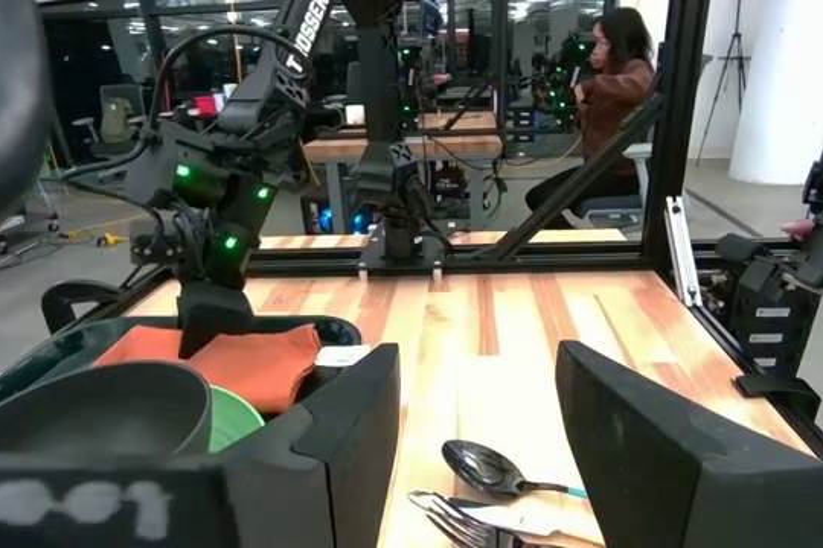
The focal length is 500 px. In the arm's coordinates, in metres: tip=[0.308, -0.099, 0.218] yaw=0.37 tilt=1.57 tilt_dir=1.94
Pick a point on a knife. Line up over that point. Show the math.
Knife: at (528, 522)
Where the gripper would land: below the image
Gap right in the image ≈ 0.049 m
Gap up in the image ≈ 0.158 m
Image right, in the arm's axes = (cos(yaw), sin(yaw)) = (cos(0.37), sin(0.37)) = (0.932, 0.362)
Image up, in the arm's axes = (-sin(yaw), cos(yaw)) = (-0.362, 0.932)
Move = gap right · image right + gap up · image up = 0.049 · (0.932, 0.362) + 0.158 · (-0.362, 0.932) = (-0.012, 0.165) m
New position = tip + move = (0.308, -0.099) + (-0.012, 0.165) = (0.296, 0.066) m
Distance to move = √((-0.012)² + 0.165²) = 0.165 m
Lined up before moving (within 0.02 m)? 0.165 ≥ 0.02, so no
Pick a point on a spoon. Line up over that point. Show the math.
Spoon: at (480, 465)
Where the gripper would land: below the image
Gap right in the image ≈ 0.019 m
Gap up in the image ≈ 0.190 m
Image right, in the arm's axes = (cos(yaw), sin(yaw)) = (cos(0.37), sin(0.37)) = (0.932, 0.362)
Image up, in the arm's axes = (-sin(yaw), cos(yaw)) = (-0.362, 0.932)
Move = gap right · image right + gap up · image up = 0.019 · (0.932, 0.362) + 0.190 · (-0.362, 0.932) = (-0.051, 0.184) m
New position = tip + move = (0.308, -0.099) + (-0.051, 0.184) = (0.257, 0.085) m
Distance to move = √((-0.051)² + 0.184²) = 0.191 m
Lined up before moving (within 0.02 m)? 0.191 ≥ 0.02, so no
